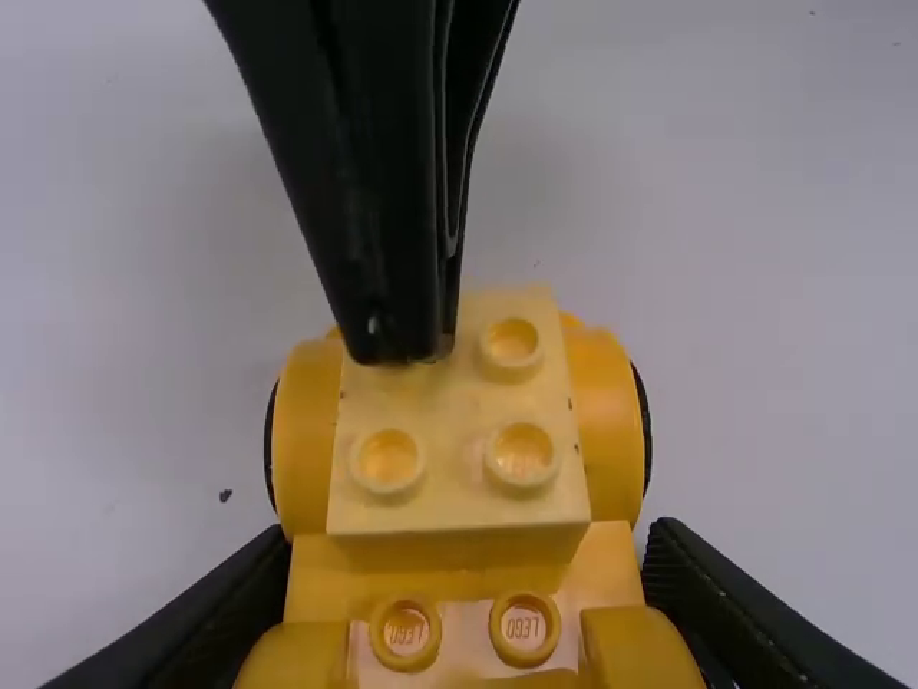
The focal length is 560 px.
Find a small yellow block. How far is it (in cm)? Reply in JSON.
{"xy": [461, 444], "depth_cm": 7.0}
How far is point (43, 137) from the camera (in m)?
0.169
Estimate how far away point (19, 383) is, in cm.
12.2
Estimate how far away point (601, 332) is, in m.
0.094
